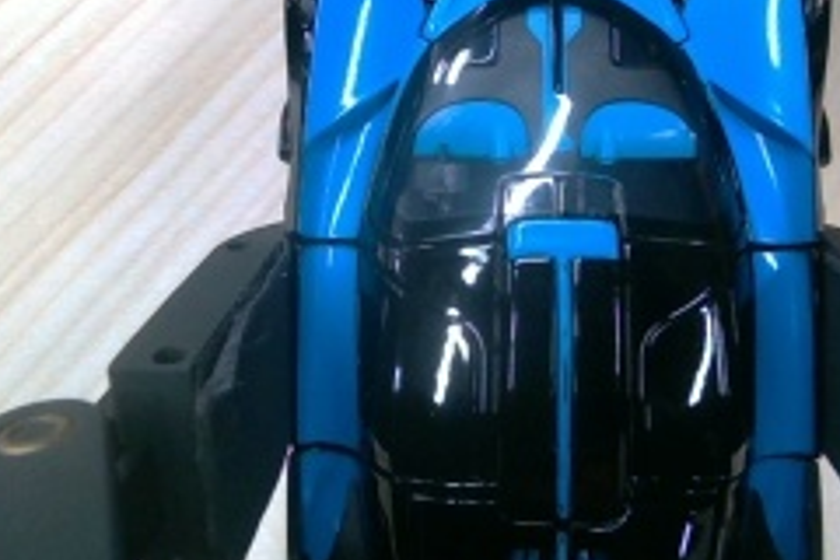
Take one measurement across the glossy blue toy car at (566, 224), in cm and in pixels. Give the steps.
Physical size ≈ 5.7 cm
Edge pixels: (288, 224), (817, 224)
Size in the image = 817 − 288 = 529 px
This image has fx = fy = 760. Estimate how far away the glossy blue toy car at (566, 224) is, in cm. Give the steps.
Depth = focal length × physical size ÷ size in the image = 760 × 5.7 ÷ 529 = 8.2 cm
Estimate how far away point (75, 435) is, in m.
0.062
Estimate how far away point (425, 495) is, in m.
0.073
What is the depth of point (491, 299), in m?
0.075
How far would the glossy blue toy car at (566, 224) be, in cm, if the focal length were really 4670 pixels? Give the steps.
Depth = focal length × physical size ÷ size in the image = 4670 × 5.7 ÷ 529 = 50.3 cm
